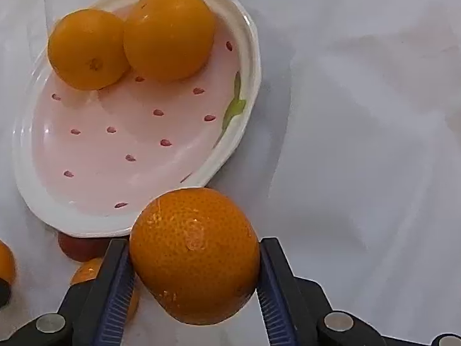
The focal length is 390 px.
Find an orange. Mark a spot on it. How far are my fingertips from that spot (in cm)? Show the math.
Where the fingertips would meet: at (198, 259), depth ≈ 12.9 cm
Orange: at (194, 248), depth ≈ 10.3 cm
Forward = object depth - fingertip depth = 10.3 - 12.9 = -2.6 cm
Right of the fingertips ≈ -0.1 cm
Down from the fingertips ≈ -1.0 cm
Total distance = √(forward² + right² + down²) = √((-2.6)² + (-0.1)² + (-1.0)²) = 2.8 cm
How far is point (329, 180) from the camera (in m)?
0.185
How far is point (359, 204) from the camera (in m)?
0.174
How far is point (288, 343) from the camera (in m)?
0.075
